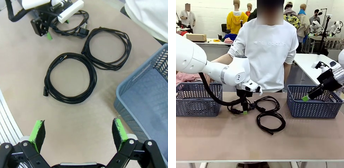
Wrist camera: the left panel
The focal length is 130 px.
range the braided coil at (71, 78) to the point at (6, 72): 26.9 centimeters
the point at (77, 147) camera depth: 33.3 centimeters
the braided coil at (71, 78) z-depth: 40.4 centimeters
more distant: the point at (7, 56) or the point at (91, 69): The point at (7, 56)
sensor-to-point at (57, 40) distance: 46.1 centimeters
